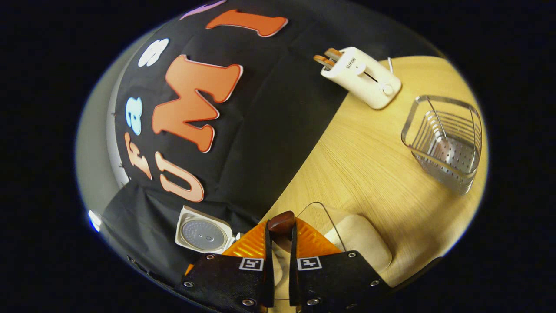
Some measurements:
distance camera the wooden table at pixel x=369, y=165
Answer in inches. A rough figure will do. 10 in
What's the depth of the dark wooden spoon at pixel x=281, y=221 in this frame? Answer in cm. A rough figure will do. 11 cm
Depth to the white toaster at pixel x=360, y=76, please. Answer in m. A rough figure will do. 0.20 m
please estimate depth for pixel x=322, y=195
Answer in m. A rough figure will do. 0.38 m
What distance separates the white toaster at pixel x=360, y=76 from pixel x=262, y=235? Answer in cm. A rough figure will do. 34 cm
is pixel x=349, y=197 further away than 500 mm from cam No
